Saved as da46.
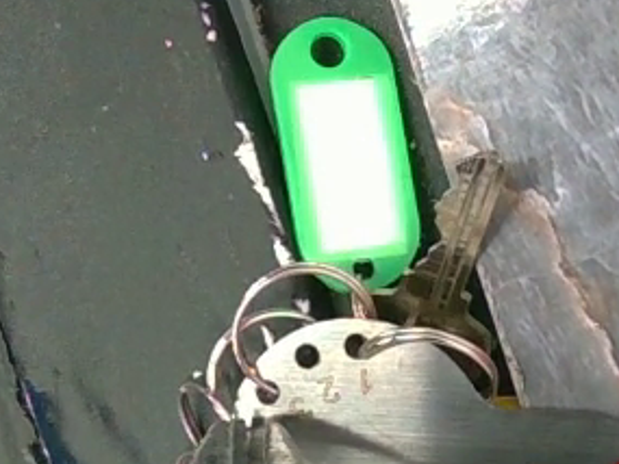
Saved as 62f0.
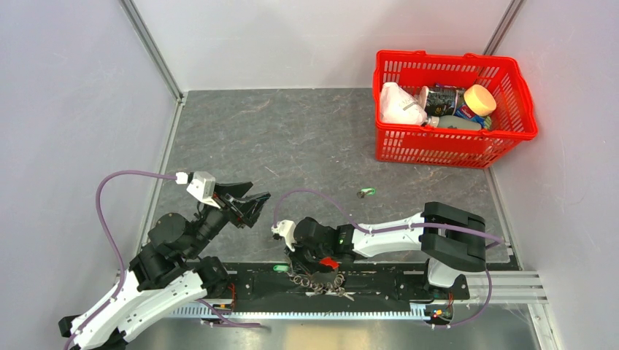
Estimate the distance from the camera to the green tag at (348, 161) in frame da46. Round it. 16 centimeters
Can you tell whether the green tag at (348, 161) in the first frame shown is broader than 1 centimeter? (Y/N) Y
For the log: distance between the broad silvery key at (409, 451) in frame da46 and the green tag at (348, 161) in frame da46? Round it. 5 centimeters
